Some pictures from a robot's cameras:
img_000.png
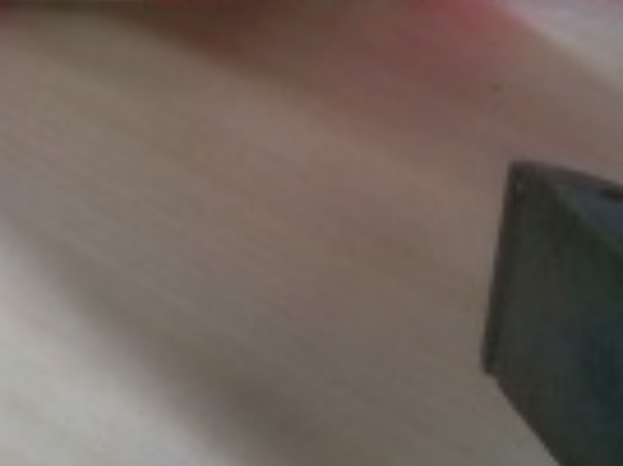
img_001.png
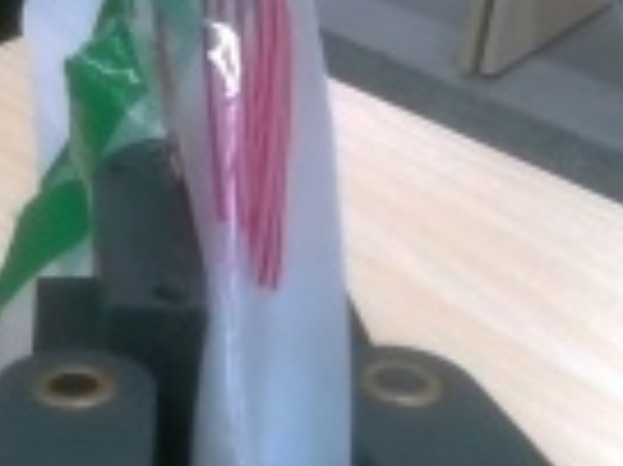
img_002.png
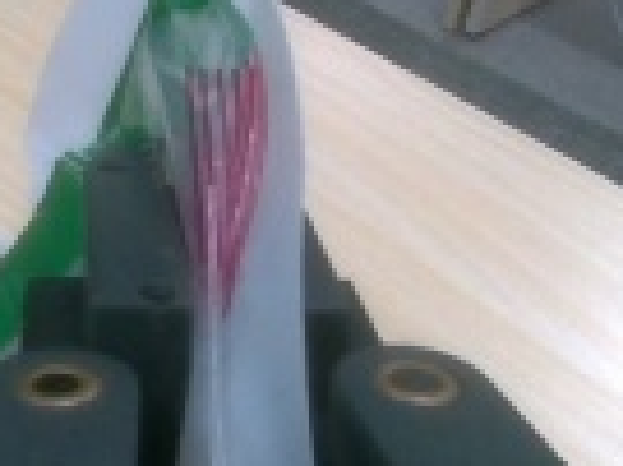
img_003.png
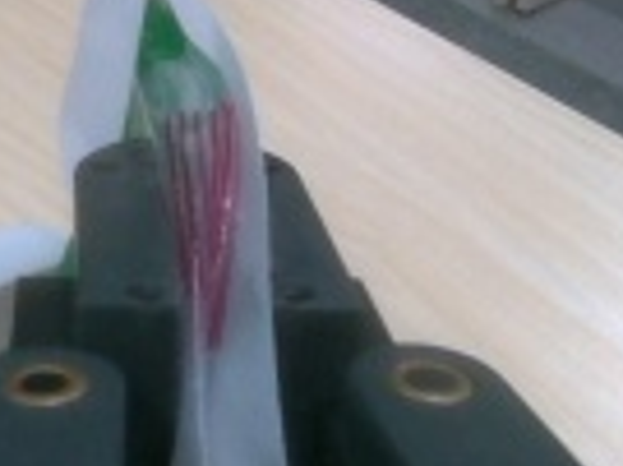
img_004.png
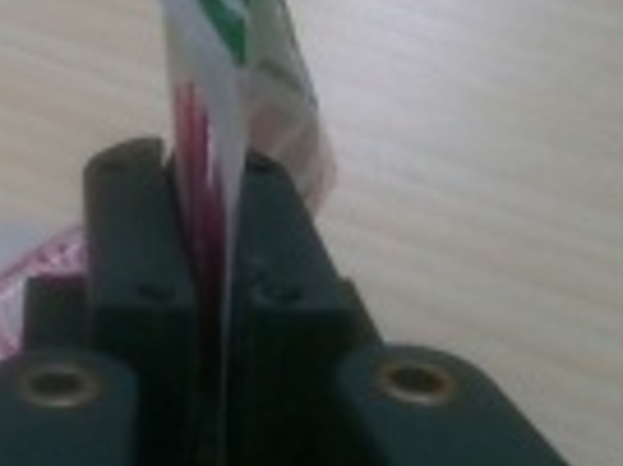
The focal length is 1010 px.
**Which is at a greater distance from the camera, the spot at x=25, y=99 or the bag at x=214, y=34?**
I'd go with the spot at x=25, y=99.

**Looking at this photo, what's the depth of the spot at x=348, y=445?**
It's about 68 mm away.

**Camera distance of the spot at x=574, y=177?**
Roughly 275 mm.

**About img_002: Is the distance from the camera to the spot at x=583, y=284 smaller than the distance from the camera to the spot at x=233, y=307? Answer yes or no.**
No

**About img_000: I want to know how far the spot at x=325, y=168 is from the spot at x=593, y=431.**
About 86 mm apart.

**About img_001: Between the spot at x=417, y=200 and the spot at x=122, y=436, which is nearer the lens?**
It looks like the spot at x=122, y=436 is nearer.

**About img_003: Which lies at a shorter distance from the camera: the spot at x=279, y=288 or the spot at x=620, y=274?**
I'd say the spot at x=279, y=288.

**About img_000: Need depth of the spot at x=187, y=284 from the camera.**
The spot at x=187, y=284 sits about 157 mm away.

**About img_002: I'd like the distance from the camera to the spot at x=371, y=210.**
It's about 459 mm away.

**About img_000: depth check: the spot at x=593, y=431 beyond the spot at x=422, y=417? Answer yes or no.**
No

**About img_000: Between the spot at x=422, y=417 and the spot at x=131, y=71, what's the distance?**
It comes to 77 mm.

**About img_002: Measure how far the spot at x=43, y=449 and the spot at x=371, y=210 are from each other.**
398 mm or so.

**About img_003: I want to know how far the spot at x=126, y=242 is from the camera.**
Maybe 87 mm.

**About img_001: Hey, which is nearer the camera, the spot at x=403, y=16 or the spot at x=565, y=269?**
Should be the spot at x=565, y=269.

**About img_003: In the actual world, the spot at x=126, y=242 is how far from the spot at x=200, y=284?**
Straight line: 8 mm.

